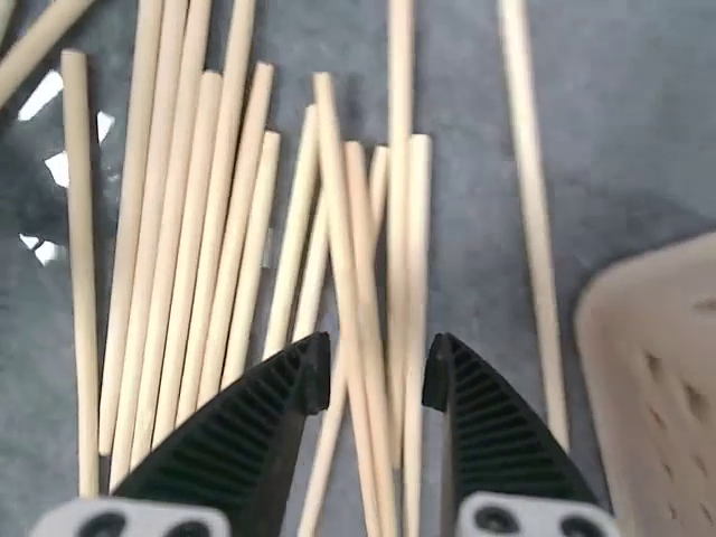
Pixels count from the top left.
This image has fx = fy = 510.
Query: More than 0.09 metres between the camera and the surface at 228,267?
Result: Yes.
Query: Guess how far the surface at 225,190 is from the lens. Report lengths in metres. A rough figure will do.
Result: About 0.15 metres.
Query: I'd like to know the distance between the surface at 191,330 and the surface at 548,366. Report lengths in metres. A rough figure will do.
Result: About 0.12 metres.
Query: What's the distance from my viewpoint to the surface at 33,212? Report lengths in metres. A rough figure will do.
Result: About 0.15 metres.
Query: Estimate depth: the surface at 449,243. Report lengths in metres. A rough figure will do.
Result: About 0.16 metres.
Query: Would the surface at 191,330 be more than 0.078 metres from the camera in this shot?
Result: Yes.
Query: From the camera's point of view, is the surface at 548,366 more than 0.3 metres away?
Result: No.
